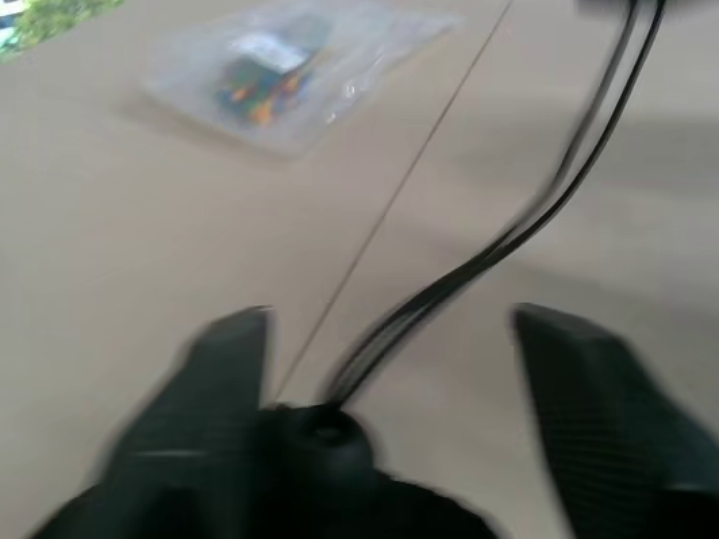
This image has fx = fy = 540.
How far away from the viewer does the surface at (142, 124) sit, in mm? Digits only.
320

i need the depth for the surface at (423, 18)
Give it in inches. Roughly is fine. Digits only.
17

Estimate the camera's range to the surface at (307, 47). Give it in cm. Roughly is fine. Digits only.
37

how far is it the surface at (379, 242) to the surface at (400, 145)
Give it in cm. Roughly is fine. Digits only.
9

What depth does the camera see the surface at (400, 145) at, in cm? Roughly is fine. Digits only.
30

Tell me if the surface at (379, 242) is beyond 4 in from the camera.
yep

